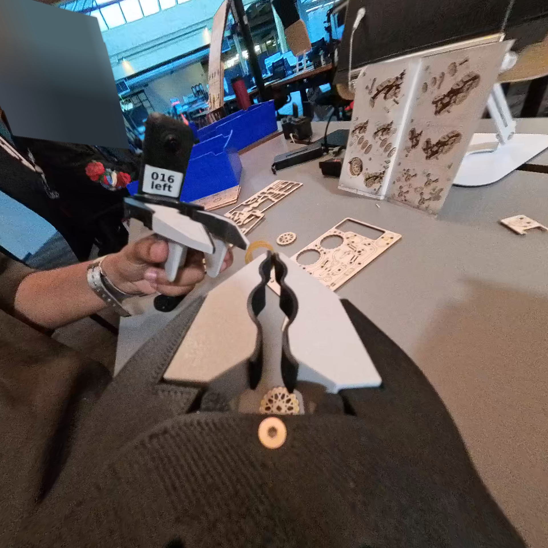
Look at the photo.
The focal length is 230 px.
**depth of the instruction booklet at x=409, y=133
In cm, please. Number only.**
30.1

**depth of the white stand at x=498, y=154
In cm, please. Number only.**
34.4

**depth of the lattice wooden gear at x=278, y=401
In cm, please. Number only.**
19.2

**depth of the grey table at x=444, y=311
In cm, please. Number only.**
20.5

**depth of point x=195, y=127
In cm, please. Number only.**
123.3

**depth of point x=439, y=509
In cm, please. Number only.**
4.0

